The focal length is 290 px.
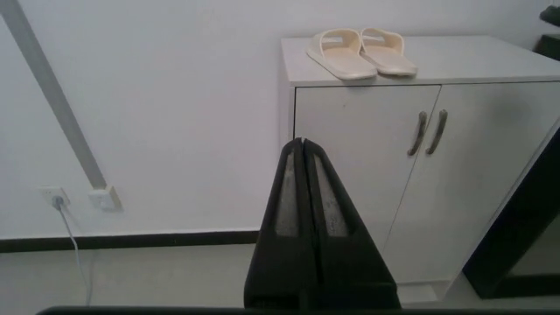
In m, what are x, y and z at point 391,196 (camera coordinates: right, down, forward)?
(0.225, 0.070, 0.563)

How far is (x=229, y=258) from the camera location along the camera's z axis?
3.072ft

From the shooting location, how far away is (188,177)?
2.650 feet

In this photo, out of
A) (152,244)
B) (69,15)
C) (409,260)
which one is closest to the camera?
(69,15)

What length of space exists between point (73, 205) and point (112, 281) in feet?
0.86

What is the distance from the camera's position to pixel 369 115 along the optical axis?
446 mm

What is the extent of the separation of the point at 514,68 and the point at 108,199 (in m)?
0.98

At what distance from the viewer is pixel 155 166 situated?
0.78 m

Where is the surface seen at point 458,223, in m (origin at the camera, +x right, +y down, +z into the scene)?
(0.400, 0.139, 0.625)

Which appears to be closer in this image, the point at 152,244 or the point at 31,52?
the point at 31,52

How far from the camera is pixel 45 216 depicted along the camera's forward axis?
85.9 cm

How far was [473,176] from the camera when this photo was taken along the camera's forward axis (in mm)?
542

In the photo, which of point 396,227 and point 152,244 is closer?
point 396,227

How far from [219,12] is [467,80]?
471 mm

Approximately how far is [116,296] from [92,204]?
28.8 centimetres

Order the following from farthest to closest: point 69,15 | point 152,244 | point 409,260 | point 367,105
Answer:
point 152,244
point 409,260
point 69,15
point 367,105

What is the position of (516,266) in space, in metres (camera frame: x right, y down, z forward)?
(0.636, 0.281, 0.745)

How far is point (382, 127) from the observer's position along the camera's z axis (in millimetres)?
461

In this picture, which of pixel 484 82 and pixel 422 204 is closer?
pixel 484 82

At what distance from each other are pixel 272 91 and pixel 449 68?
366mm

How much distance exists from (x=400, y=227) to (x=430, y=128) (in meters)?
0.25

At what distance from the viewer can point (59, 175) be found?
2.541ft

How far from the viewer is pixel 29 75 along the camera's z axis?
61.5cm
